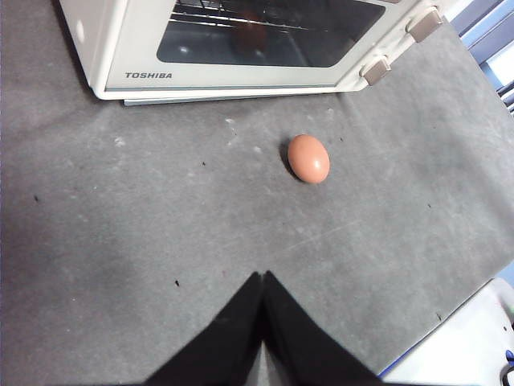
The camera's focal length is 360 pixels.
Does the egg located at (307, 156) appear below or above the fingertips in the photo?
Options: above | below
above

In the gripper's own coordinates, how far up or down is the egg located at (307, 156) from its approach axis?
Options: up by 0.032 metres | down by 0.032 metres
down by 0.032 metres

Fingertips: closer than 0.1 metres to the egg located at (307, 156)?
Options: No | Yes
No

